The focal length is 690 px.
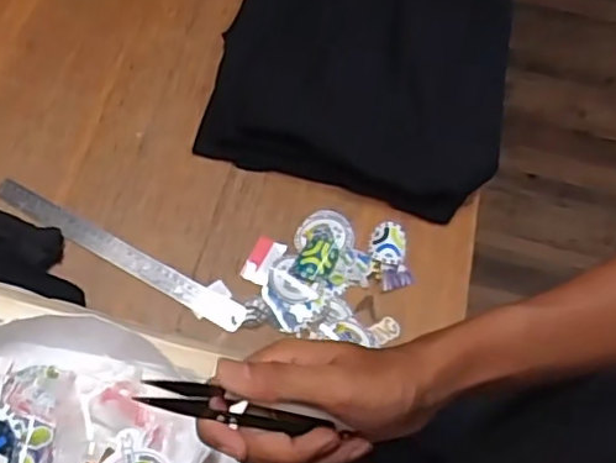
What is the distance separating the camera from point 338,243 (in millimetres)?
791

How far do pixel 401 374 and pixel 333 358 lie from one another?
3.9 centimetres

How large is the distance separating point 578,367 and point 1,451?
0.404m

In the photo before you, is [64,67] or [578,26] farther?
[578,26]

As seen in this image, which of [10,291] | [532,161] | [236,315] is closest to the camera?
[10,291]

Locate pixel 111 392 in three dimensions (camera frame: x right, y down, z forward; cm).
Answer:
(-15.6, 12.7, 53.2)

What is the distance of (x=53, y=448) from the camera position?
506mm

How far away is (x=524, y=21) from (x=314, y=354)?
1844 millimetres

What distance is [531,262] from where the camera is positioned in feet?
5.597

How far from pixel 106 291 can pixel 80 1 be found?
15.31 inches

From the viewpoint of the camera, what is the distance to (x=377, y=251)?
796mm

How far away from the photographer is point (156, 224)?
0.788m

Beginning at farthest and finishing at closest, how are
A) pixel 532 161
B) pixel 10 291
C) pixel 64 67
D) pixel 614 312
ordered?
pixel 532 161 → pixel 64 67 → pixel 10 291 → pixel 614 312

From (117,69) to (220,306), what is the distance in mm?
339

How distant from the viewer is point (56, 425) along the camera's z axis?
0.513 metres

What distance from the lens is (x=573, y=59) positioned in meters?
1.973

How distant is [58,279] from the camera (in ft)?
2.434

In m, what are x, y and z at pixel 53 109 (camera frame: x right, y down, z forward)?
(-0.315, -0.151, 0.829)

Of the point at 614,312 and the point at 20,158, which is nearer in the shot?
the point at 614,312

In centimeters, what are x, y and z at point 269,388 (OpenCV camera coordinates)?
(-2.0, 8.1, 35.2)

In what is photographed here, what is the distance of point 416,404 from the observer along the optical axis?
0.379 metres

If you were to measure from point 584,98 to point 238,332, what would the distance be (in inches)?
59.91

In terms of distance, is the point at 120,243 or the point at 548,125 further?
the point at 548,125
